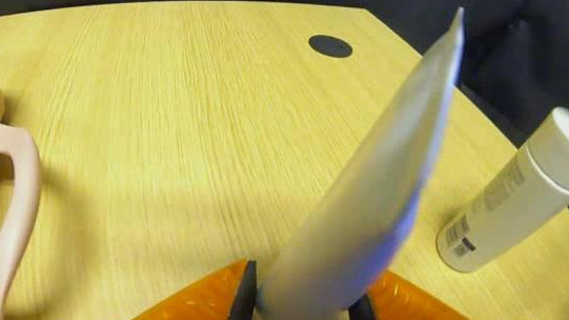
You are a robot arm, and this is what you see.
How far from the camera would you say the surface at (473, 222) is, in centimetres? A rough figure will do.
18
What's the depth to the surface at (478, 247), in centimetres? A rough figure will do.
18
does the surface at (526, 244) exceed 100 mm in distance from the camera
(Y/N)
Y
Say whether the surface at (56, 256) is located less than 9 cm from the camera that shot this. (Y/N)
N
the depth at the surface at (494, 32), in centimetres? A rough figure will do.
52
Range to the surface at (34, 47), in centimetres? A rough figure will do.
24
